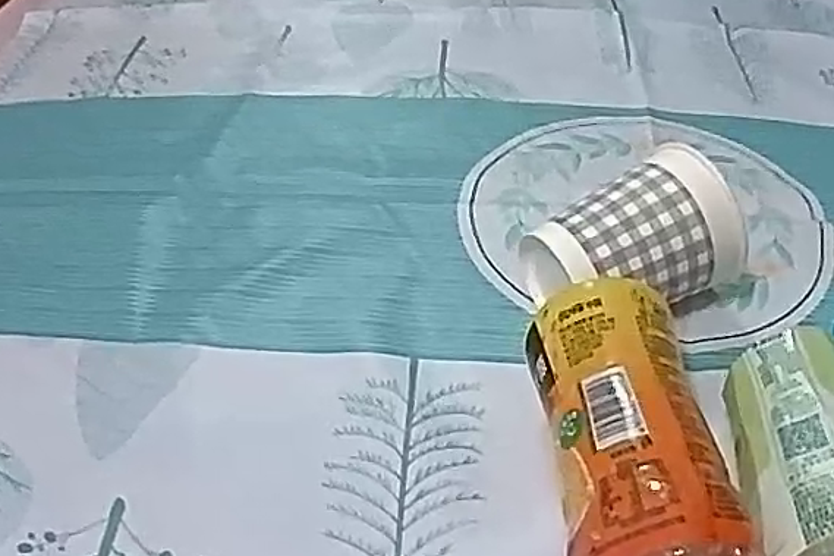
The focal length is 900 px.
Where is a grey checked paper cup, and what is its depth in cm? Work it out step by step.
Position in the image: (650, 233)
Opposite edges: (520, 273), (737, 205)
Span in the image = √((737 - 520)² + (273 - 205)²) = 227 px
Real span ≈ 11.2 cm
Distance = focal length × real span / span in the image = 900 × 11.2 / 227 = 44.4 cm
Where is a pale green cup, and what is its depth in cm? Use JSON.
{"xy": [833, 502], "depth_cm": 30.4}
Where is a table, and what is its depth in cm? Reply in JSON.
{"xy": [188, 443], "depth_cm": 39.2}
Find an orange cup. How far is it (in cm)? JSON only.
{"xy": [638, 465], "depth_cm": 31.5}
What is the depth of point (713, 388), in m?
0.43
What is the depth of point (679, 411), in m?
0.34
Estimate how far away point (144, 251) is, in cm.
48.7
